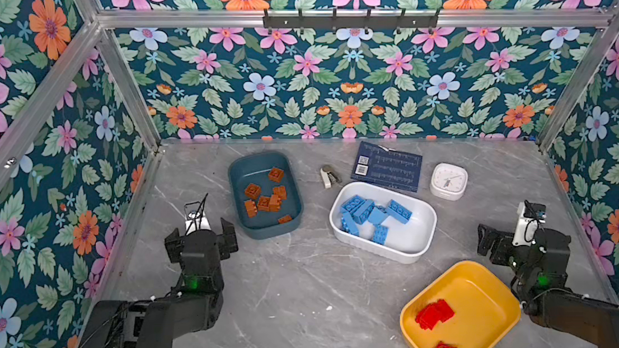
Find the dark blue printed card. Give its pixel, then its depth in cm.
(377, 164), 115.1 cm
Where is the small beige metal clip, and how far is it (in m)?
(327, 172), 1.122 m
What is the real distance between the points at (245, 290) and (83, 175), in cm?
45.7
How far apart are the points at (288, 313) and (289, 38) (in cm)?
64.6
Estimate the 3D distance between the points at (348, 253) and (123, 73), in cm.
72.7
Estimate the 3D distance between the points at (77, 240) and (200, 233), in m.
0.374
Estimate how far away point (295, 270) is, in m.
0.965
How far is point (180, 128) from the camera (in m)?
1.228
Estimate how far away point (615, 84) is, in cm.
96.9
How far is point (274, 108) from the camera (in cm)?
117.0
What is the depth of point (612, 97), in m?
0.983
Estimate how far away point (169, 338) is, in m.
0.497
